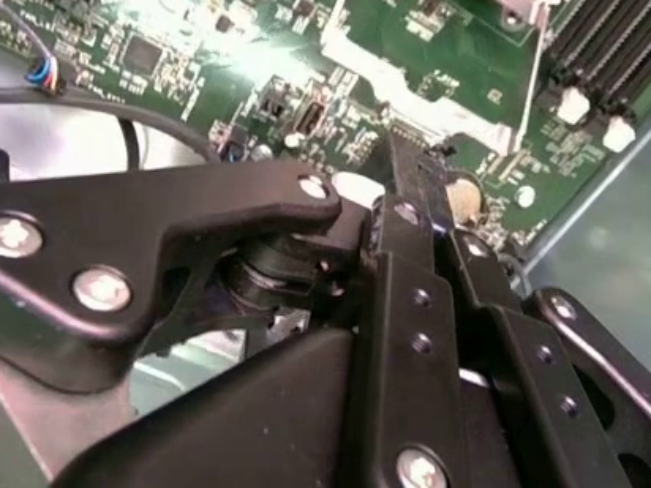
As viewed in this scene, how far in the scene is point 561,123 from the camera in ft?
0.722

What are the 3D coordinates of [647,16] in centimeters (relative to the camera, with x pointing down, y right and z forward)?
(-7.4, 10.5, 19.4)

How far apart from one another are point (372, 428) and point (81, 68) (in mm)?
189

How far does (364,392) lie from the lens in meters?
0.073

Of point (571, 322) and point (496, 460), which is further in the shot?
point (571, 322)

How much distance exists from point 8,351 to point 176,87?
164mm

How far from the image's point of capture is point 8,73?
22.8cm

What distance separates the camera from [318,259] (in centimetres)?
11.2

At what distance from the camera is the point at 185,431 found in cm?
6.4

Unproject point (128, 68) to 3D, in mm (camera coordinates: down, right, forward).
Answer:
(-60, -67, 213)

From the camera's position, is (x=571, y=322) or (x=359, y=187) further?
(x=359, y=187)

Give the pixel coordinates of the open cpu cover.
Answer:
[438, 100]

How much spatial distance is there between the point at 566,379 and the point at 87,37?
0.609 ft

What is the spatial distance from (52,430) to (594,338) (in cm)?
9.0

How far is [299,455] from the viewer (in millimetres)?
68

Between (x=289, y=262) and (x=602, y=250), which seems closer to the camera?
(x=289, y=262)

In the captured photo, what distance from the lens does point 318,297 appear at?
0.377ft

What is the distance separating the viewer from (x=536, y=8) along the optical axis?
0.184m
